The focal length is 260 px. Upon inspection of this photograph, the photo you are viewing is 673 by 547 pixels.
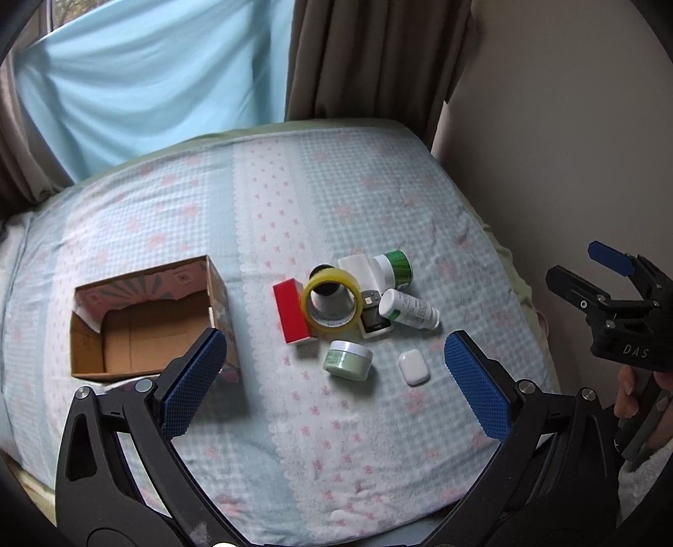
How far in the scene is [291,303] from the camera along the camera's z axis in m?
0.413

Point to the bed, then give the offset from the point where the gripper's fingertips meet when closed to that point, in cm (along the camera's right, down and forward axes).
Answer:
(337,177), offset (0.1, -23.3, 49.7)

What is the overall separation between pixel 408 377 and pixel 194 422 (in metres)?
0.365

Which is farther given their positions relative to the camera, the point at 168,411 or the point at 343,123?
the point at 343,123

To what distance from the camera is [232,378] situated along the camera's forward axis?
349 mm

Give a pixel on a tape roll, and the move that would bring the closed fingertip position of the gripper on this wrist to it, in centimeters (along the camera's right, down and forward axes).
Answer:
[332,305], offset (-0.7, 5.2, 32.5)

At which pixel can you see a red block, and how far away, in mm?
[292, 312], 406 mm

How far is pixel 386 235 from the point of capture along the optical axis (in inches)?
21.42

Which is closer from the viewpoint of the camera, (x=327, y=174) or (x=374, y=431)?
(x=374, y=431)

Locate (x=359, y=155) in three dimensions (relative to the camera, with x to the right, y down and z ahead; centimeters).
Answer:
(6.3, -28.4, 68.2)

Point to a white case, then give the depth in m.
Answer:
[413,367], 0.391 m

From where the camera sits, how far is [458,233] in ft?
1.830

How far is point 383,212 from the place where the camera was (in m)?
0.576

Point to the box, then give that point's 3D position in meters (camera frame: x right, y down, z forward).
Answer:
[147, 320], at (-0.363, 0.122, 0.390)

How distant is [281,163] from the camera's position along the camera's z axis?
2.104ft

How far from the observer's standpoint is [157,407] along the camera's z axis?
0.061 metres

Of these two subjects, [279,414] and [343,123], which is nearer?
[279,414]

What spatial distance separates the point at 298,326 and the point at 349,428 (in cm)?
18.6

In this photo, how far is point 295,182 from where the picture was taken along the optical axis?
60.5 centimetres

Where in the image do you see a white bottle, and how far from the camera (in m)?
(408, 310), 0.406 m

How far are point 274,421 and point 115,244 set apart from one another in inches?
21.64

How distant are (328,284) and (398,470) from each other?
0.339 metres

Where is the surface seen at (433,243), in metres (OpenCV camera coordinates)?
(0.211, -0.030, 0.540)
